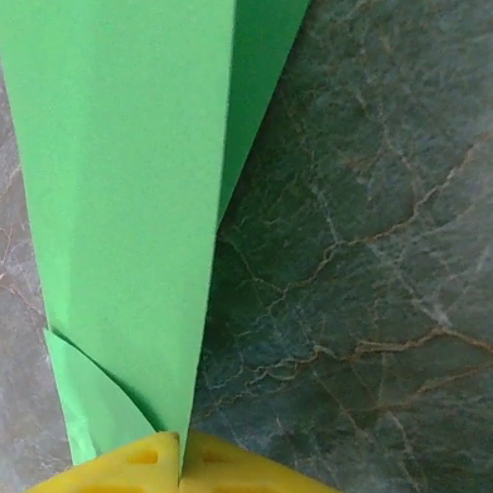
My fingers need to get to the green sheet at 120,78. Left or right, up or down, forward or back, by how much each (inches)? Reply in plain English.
Expressed in the hand's own frame, the displacement to the green sheet at 120,78 is 0.6 inches to the left, 2.5 inches up and 2.1 inches forward.
